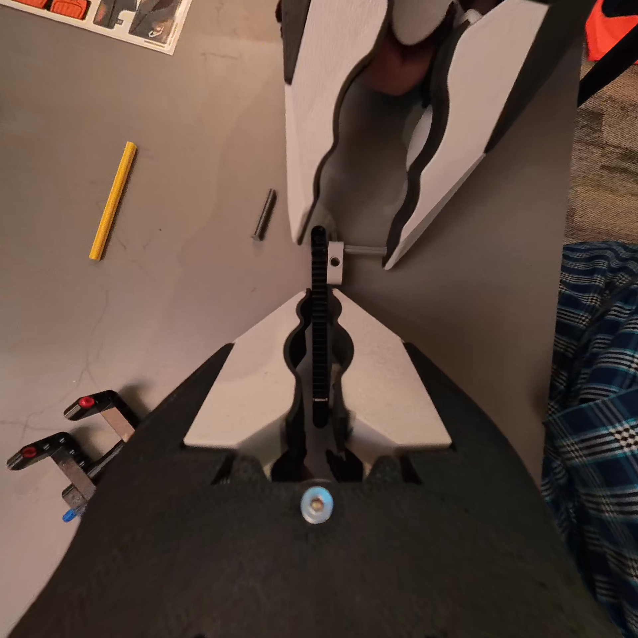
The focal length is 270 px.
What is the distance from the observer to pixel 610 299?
0.179 metres

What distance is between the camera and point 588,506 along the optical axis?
123 mm

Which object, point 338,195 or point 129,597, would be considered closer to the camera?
point 129,597

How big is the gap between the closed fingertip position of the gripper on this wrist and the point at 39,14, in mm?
241

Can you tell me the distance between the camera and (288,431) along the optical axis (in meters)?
0.071

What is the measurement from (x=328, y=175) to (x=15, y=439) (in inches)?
8.92

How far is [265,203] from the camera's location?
0.160m

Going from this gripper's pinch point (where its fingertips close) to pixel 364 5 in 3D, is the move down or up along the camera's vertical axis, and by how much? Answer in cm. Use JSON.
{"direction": "up", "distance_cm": 8.7}

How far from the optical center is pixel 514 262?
16.6 centimetres

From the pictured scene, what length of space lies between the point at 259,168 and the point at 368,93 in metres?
0.086

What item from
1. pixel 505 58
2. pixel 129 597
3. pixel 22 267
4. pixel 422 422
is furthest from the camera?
pixel 22 267

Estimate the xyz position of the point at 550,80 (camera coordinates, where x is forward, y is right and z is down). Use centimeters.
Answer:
(17.7, 15.3, -15.8)

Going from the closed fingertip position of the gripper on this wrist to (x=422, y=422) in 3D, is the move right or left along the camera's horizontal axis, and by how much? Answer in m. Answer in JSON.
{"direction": "right", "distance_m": 0.026}

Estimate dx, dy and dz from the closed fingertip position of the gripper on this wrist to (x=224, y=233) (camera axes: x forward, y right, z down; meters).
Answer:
(0.006, -0.056, -0.035)

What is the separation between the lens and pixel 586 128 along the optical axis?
968 mm

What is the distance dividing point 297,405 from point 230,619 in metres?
0.040

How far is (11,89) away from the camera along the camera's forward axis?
0.158m

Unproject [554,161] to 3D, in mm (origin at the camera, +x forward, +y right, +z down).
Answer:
(173, 152, -102)

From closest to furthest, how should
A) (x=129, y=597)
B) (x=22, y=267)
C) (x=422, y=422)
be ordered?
(x=129, y=597), (x=422, y=422), (x=22, y=267)

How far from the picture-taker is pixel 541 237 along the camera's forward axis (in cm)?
16.8

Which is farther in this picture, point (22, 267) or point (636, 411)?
point (22, 267)

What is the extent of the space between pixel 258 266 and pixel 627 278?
267 millimetres

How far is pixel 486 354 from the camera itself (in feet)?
0.525

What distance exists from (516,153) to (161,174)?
22.2 centimetres

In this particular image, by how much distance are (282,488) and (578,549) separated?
20.6 cm

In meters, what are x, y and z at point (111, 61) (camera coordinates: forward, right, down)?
(0.163, -0.126, -0.156)

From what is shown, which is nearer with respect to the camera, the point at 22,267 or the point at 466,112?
the point at 466,112
